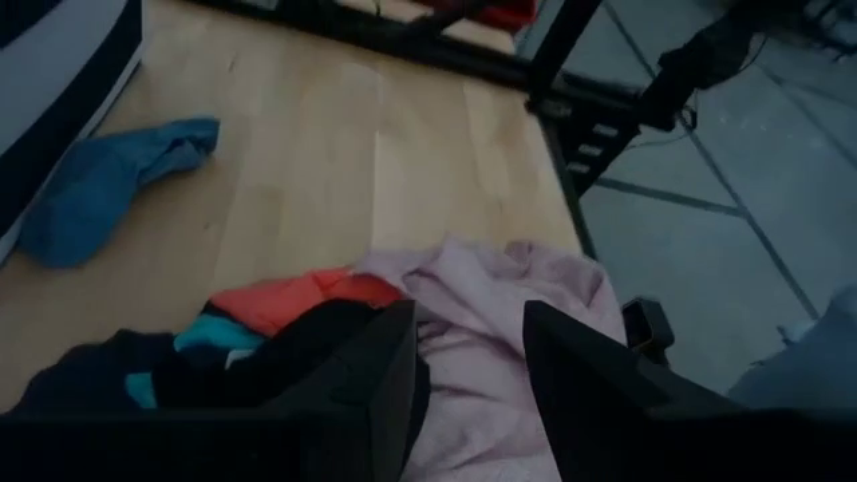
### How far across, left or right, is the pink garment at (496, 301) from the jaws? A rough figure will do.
About 4 centimetres to the right, I think.

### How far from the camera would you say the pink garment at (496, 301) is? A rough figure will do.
About 33 centimetres.

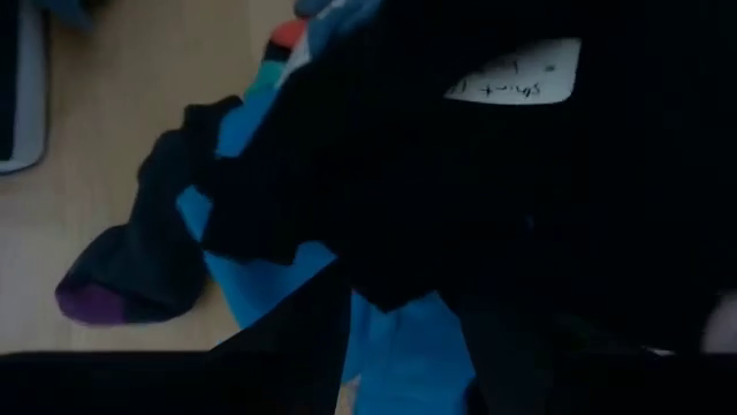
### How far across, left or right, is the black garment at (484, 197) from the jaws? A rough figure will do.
About 2 centimetres to the right, I think.

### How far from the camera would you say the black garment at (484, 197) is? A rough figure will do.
About 11 centimetres.

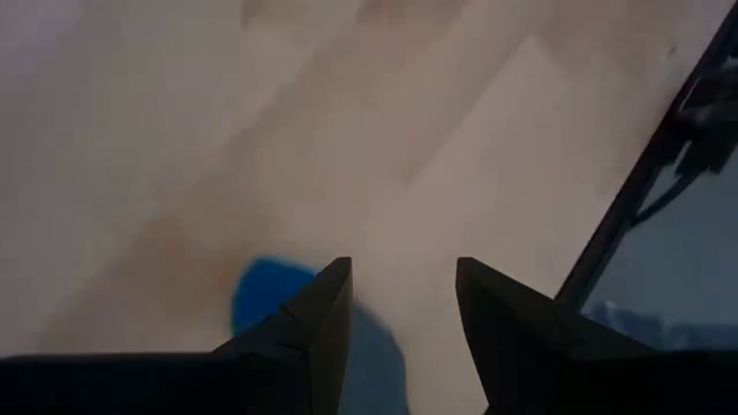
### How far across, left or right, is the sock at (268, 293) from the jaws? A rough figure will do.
About 6 centimetres to the left, I think.

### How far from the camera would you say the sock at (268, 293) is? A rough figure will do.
About 19 centimetres.

